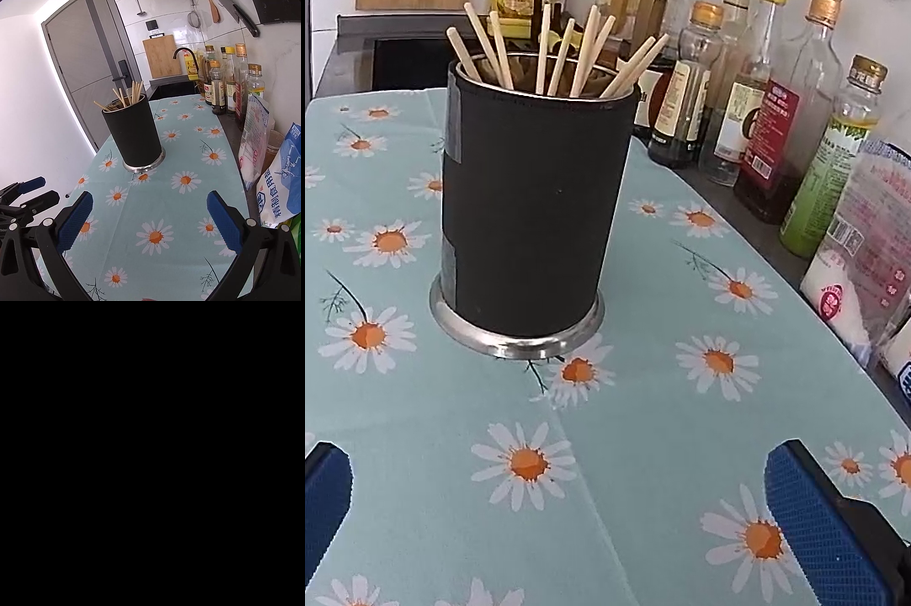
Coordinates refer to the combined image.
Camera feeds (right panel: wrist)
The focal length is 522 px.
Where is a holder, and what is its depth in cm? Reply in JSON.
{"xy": [532, 212], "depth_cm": 26.6}
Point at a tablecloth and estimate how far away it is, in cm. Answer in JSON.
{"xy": [644, 540], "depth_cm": 23.6}
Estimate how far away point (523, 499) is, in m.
0.246
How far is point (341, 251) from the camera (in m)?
0.378
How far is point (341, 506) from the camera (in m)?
0.102
